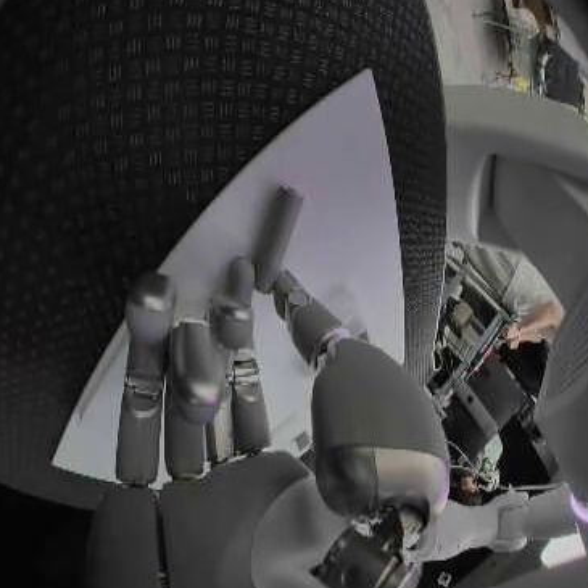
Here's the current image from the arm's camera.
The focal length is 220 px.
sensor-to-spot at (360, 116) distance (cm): 11.6
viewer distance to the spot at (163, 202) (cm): 9.3
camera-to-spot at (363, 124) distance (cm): 12.0
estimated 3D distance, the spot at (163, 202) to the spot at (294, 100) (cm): 7.9
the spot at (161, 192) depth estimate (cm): 9.0
